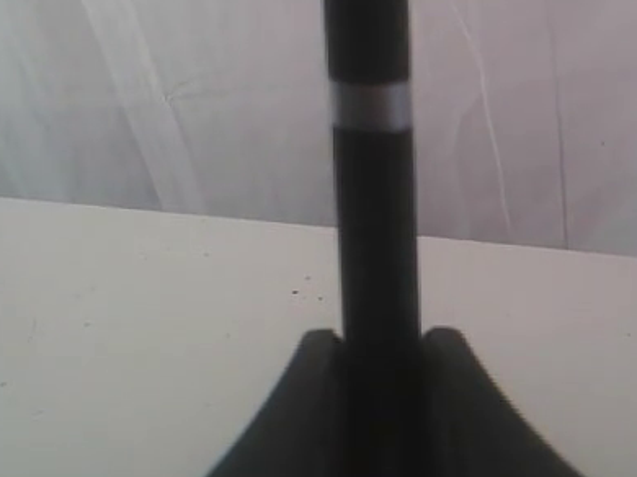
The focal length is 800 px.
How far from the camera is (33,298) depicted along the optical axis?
0.612 m

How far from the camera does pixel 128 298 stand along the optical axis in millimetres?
582

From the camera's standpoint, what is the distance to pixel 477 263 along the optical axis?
52.2cm

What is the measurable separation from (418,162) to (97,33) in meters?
0.339

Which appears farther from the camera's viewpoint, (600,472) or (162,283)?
(162,283)

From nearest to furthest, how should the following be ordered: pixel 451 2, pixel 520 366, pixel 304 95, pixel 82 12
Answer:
pixel 520 366
pixel 451 2
pixel 304 95
pixel 82 12

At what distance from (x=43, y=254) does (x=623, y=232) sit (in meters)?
0.456

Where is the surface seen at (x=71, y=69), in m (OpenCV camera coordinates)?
(-0.246, -0.169, 0.812)

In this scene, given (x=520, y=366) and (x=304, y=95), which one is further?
(x=304, y=95)

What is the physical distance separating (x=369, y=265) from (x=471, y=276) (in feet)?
1.387

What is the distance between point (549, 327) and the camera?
0.453 m

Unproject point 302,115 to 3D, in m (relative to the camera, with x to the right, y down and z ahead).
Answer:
(-0.014, -0.106, 0.690)

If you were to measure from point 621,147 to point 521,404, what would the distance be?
0.239 m

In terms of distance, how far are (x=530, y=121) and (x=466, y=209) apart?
0.338ft

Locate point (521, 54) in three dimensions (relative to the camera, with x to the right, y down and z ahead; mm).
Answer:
(145, -131, 560)

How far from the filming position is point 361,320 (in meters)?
0.102

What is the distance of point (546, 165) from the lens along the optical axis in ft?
1.964

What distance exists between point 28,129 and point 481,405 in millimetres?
887

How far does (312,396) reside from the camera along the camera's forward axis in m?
0.098

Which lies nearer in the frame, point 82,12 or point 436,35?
point 436,35

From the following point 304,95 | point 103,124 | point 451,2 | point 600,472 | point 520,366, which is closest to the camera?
point 600,472

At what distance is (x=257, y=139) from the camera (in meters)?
0.732

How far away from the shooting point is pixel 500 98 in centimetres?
58.8
